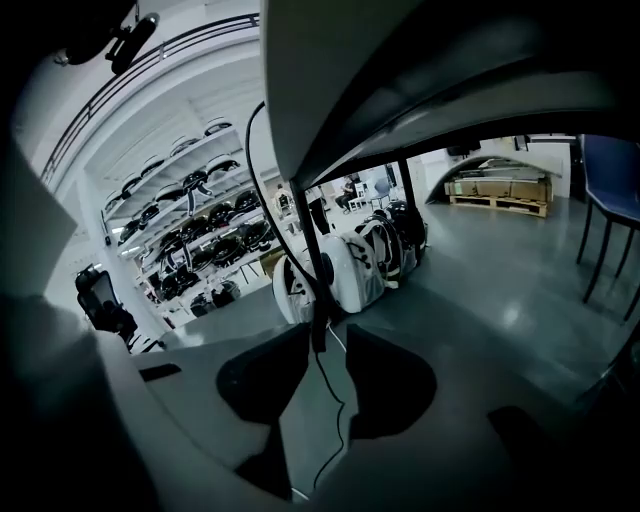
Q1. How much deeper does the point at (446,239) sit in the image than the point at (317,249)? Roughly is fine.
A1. Approximately 0.45 meters

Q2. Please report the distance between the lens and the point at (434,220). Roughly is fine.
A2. Approximately 1.43 meters

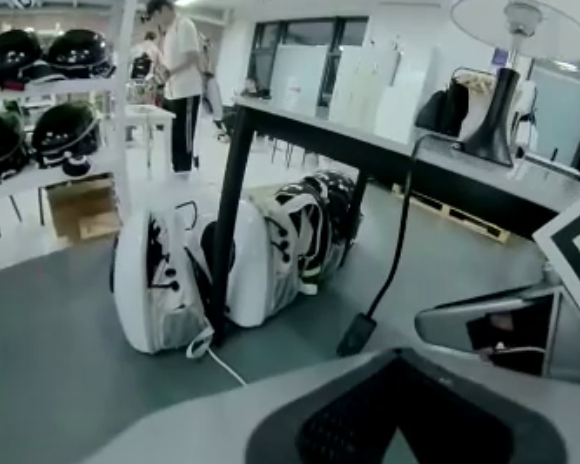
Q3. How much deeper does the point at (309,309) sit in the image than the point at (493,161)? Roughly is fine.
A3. Approximately 0.77 meters

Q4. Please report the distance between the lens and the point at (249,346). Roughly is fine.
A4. Approximately 0.88 meters

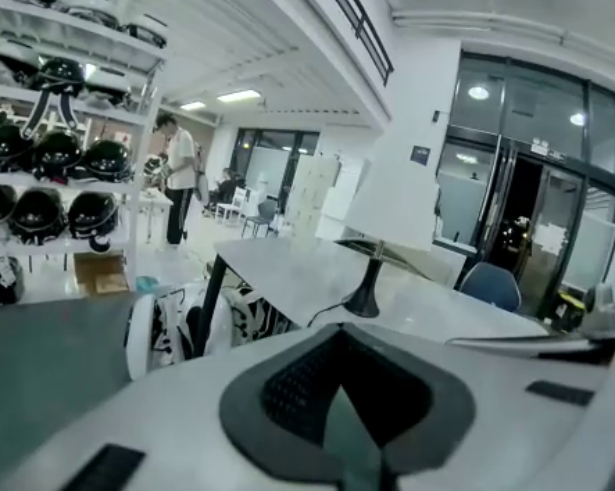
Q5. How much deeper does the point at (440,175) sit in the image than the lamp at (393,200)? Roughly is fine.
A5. Approximately 2.60 meters

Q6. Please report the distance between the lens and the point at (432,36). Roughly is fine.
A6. Approximately 2.43 meters

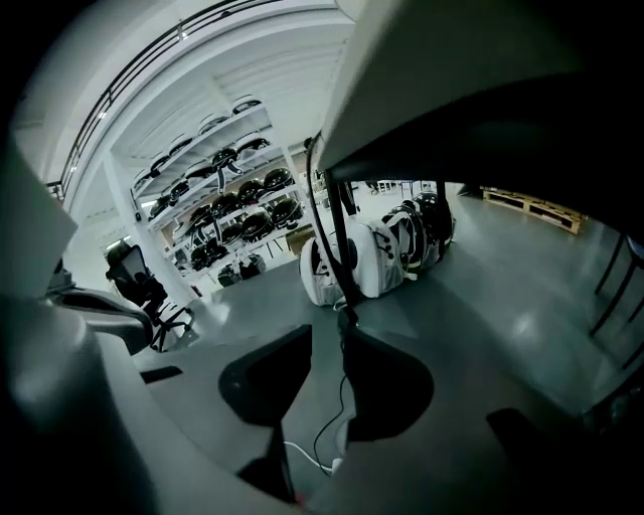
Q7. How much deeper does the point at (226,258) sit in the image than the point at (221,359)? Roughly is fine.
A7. Approximately 0.77 meters

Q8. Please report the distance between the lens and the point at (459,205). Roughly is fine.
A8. Approximately 1.43 meters

